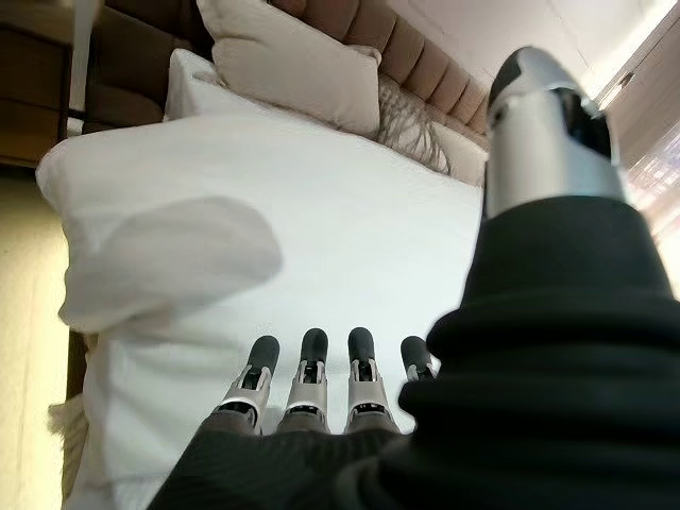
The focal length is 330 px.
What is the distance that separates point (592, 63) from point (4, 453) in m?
2.97

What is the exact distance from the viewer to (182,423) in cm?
23.0

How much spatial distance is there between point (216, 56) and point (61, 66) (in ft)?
1.12

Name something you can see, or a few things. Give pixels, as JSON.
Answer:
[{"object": "duvet", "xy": [320, 223]}]

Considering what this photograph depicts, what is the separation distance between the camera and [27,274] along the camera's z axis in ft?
1.96

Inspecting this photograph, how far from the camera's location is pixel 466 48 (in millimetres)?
1602

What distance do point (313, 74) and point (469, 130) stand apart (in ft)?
3.72

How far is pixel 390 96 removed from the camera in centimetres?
121.1

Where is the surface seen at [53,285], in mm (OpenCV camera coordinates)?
(-531, 43, 605)

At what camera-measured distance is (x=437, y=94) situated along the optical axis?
1517 millimetres

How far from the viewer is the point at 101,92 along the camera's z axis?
82.7cm

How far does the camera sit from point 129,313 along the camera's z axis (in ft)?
0.88

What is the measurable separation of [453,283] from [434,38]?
5.049 feet

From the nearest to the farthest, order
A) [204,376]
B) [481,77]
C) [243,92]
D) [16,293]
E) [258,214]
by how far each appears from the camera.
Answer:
[204,376] → [258,214] → [16,293] → [243,92] → [481,77]

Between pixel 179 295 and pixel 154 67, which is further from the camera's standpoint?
pixel 154 67

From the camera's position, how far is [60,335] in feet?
1.83

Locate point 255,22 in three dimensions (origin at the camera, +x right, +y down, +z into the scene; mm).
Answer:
(-225, -636, 870)

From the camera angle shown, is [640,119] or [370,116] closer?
[370,116]
